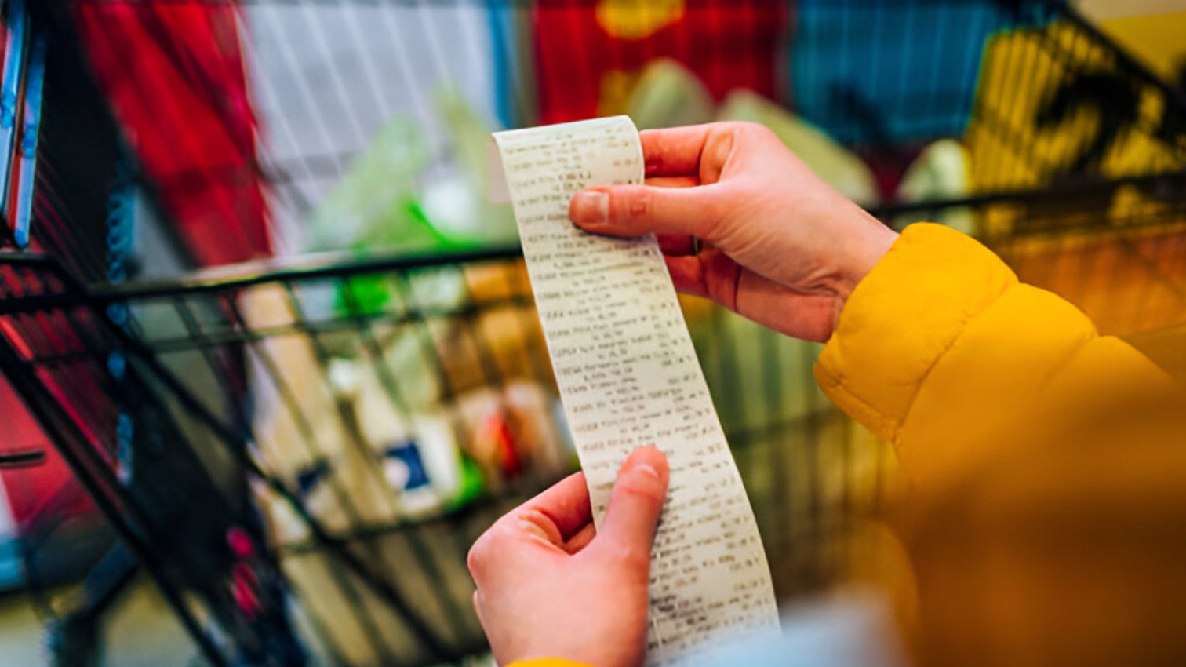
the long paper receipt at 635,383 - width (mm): 62
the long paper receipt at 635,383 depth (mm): 447
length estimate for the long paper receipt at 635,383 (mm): 245
